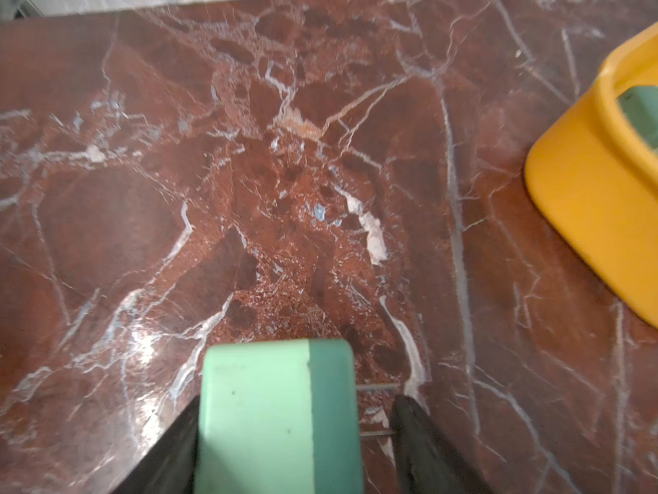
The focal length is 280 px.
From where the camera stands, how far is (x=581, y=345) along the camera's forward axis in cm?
17.4

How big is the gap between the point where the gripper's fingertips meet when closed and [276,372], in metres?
0.024

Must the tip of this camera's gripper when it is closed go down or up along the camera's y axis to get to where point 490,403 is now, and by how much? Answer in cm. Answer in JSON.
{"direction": "down", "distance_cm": 2.5}

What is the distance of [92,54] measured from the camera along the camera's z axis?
190 millimetres

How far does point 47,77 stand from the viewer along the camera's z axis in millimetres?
177

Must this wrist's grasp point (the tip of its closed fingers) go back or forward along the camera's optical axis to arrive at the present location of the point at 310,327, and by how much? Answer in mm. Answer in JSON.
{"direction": "forward", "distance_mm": 57}

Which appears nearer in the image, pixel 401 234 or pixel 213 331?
pixel 213 331

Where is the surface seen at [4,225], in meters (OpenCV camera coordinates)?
(-0.187, -0.011, 0.141)

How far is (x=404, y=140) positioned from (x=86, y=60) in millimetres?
239

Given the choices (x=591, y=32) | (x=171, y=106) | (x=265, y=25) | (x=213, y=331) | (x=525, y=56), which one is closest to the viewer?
(x=213, y=331)

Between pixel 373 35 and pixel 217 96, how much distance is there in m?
0.140

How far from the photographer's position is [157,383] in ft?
0.425

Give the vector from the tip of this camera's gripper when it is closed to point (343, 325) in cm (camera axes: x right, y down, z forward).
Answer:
(1.6, -1.1, 6.0)

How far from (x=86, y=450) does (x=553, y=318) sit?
0.254 metres

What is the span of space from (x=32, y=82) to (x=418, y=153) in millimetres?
275

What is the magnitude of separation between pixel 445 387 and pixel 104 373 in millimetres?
175

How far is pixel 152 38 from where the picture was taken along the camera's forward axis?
20.3 cm

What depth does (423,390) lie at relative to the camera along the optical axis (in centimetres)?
15.1

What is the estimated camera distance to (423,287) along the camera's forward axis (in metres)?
0.170

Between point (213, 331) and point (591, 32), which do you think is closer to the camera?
point (213, 331)

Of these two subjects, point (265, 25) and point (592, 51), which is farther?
point (592, 51)

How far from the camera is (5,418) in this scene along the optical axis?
114mm

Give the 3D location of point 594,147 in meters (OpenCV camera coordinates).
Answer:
(0.132, -0.047, 0.154)

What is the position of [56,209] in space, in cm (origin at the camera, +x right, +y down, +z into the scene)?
(-16.2, -2.1, 14.9)

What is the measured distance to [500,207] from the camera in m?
0.198

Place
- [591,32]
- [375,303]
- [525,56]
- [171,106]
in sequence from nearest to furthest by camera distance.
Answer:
[375,303] < [171,106] < [525,56] < [591,32]

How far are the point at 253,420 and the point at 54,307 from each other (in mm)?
138
